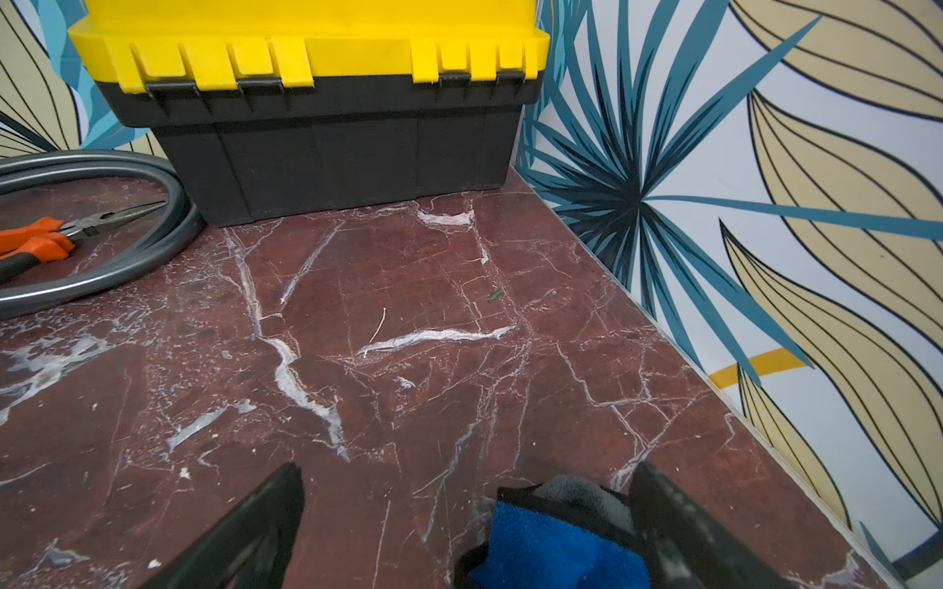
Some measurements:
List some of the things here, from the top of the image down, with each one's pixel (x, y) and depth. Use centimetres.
black and yellow toolbox: [272, 108], 26.4 cm
blue cloth: [528, 549], 15.7 cm

